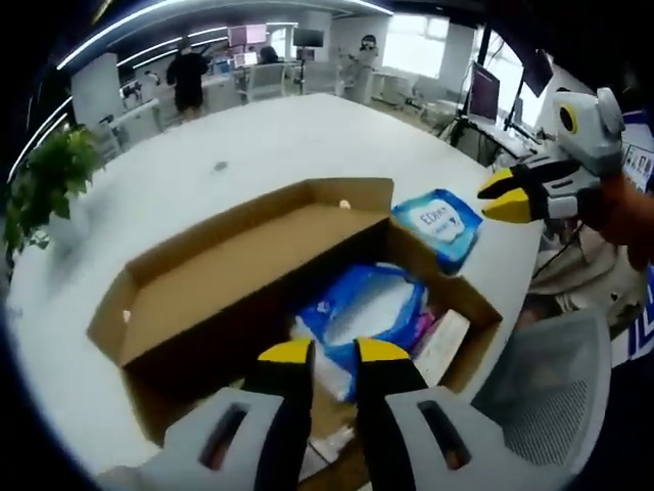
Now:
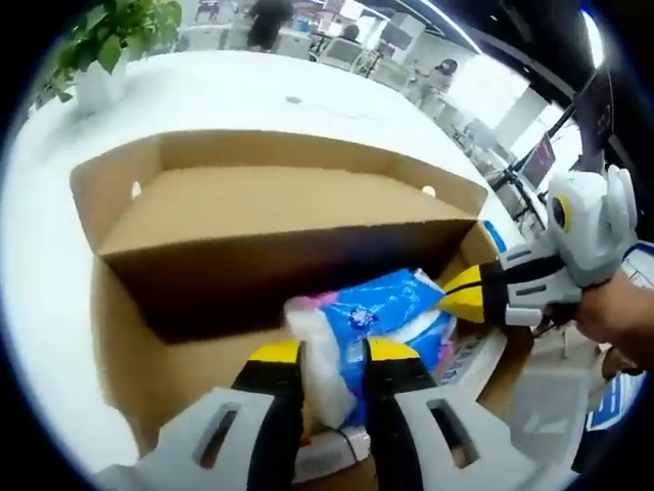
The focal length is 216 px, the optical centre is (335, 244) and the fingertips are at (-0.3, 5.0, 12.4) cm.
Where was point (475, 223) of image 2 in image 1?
[389, 220]
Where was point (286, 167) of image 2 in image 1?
[226, 240]
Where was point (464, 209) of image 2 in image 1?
[378, 210]
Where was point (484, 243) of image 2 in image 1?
[403, 233]
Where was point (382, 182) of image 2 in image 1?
[309, 212]
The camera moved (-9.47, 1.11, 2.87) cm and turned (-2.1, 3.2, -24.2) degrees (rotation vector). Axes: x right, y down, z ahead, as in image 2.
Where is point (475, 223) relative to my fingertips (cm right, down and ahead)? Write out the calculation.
In image 1: (389, 220)
Lens distortion: too large to triangulate
Estimated depth ≈ 19.0 cm
Right of the camera ≈ 14.7 cm
Down from the camera ≈ -2.2 cm
Offset = (right, down, depth) − fingertips = (14.7, -2.2, 19.0) − (-0.3, 5.0, 12.4) = (15.0, -7.2, 6.6) cm
Is that point where the fingertips would close? no
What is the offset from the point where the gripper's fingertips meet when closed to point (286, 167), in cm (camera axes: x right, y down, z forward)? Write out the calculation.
In image 1: (226, 240)
Lens distortion: too large to triangulate
Estimated depth ≈ 22.4 cm
Right of the camera ≈ -5.4 cm
Down from the camera ≈ -8.5 cm
Offset = (right, down, depth) − fingertips = (-5.4, -8.5, 22.4) − (-0.3, 5.0, 12.4) = (-5.1, -13.5, 10.0) cm
Is that point where the fingertips would close? no
